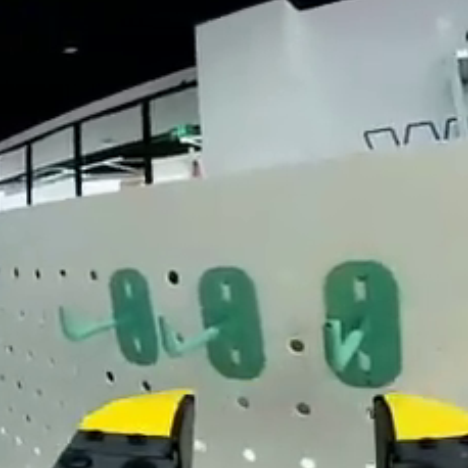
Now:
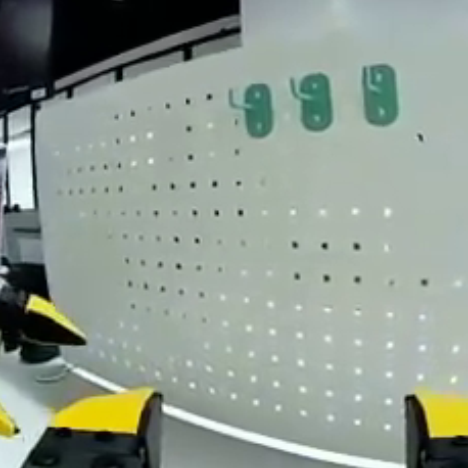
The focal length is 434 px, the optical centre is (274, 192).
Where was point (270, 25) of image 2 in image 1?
[228, 79]
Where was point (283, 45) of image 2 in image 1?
[165, 202]
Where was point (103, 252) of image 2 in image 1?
out of view
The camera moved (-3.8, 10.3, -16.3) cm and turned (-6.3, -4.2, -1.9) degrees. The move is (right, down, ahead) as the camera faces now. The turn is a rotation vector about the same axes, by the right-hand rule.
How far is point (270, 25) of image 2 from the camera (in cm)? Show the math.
Match in image 1: (228, 79)
Lens distortion: too large to triangulate
Depth ≈ 296.6 cm
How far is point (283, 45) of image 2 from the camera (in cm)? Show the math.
Match in image 1: (165, 202)
Lens distortion: too large to triangulate
Depth ≈ 33.7 cm
